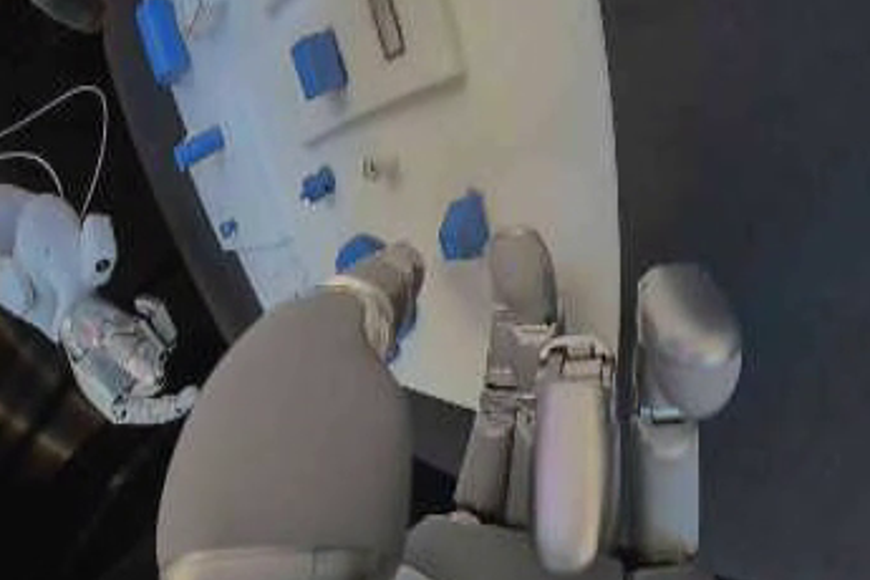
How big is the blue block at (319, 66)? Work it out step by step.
Actual size: about 2.3 cm
Opposite edges: (309, 35), (328, 92)
Apparent size = sqrt((328 - 309)^2 + (92 - 35)^2) = 60 px
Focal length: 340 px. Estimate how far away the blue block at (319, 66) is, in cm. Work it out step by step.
Distance from the camera = focal length * actual size / apparent size = 340 * 2.3 / 60 = 13.0 cm
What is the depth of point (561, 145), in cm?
11.2
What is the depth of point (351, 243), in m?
0.198
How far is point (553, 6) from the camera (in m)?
0.088
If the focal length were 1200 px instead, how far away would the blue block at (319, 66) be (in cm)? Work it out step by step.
Distance from the camera = focal length * actual size / apparent size = 1200 * 2.3 / 60 = 46.0 cm
